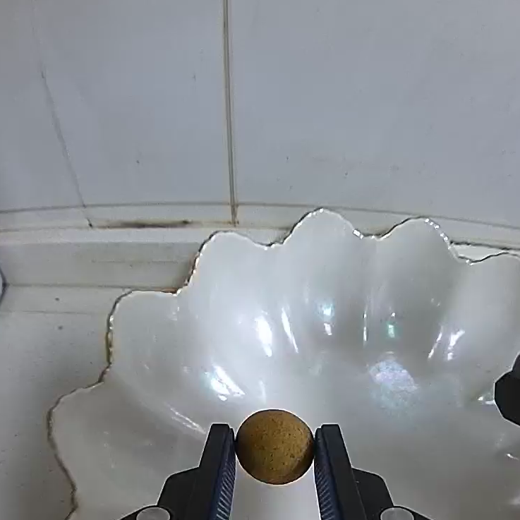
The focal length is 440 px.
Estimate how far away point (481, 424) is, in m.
0.226
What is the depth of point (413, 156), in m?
0.234
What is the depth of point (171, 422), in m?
0.201
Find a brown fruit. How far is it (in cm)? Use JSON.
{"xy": [272, 440], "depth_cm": 11.3}
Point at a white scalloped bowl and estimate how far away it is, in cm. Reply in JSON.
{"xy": [390, 339], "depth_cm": 25.5}
